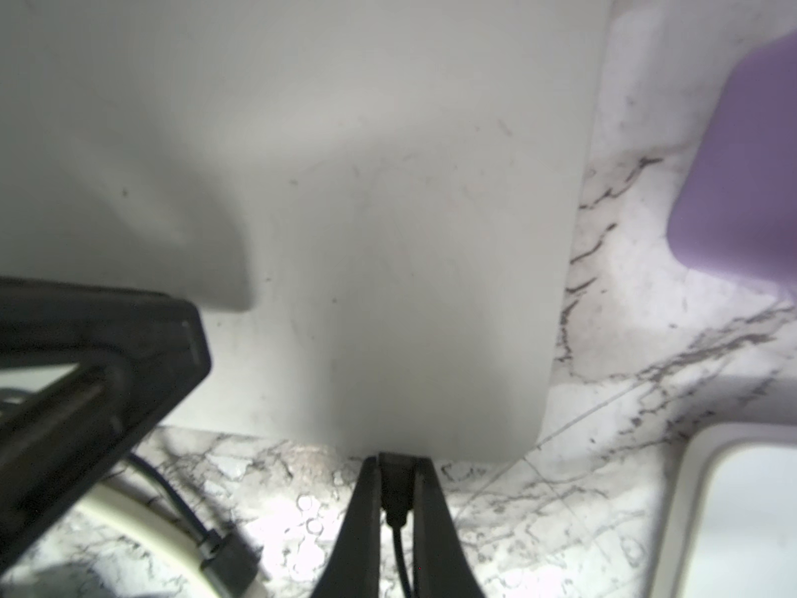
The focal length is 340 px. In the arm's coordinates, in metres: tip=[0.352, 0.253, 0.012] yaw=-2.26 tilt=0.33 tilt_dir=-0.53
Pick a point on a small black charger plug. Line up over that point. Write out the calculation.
Small black charger plug: at (396, 484)
Going straight down, the gripper lands at: (400, 481)
Gap right in the image ≈ -0.001 m
Gap up in the image ≈ 0.003 m
Image right, in the arm's axes = (cos(yaw), sin(yaw)) = (cos(-2.26), sin(-2.26)) = (-0.636, -0.772)
Image up, in the arm's axes = (-sin(yaw), cos(yaw)) = (0.772, -0.636)
Move = gap right × image right + gap up × image up = -0.001 × (-0.636, -0.772) + 0.003 × (0.772, -0.636) = (0.003, -0.001) m
New position = tip + move = (0.352, 0.253) + (0.003, -0.001) = (0.355, 0.252) m
Length of the move = √(0.003² + (-0.001)²) = 0.003 m
Lined up to begin with (within 0.02 m)? 0.003 < 0.02, so yes
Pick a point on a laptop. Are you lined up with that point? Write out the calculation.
Laptop: at (345, 155)
Going straight down, the gripper lands at: (400, 481)
Gap right in the image ≈ -0.011 m
Gap up in the image ≈ 0.080 m
Image right, in the arm's axes = (cos(yaw), sin(yaw)) = (cos(-2.26), sin(-2.26)) = (-0.636, -0.772)
Image up, in the arm's axes = (-sin(yaw), cos(yaw)) = (0.772, -0.636)
Move = gap right × image right + gap up × image up = -0.011 × (-0.636, -0.772) + 0.080 × (0.772, -0.636) = (0.069, -0.042) m
New position = tip + move = (0.352, 0.253) + (0.069, -0.042) = (0.421, 0.211) m
Length of the move = √(0.069² + (-0.042)²) = 0.081 m
Lined up (within 0.02 m)? 0.081 ≥ 0.02, so no
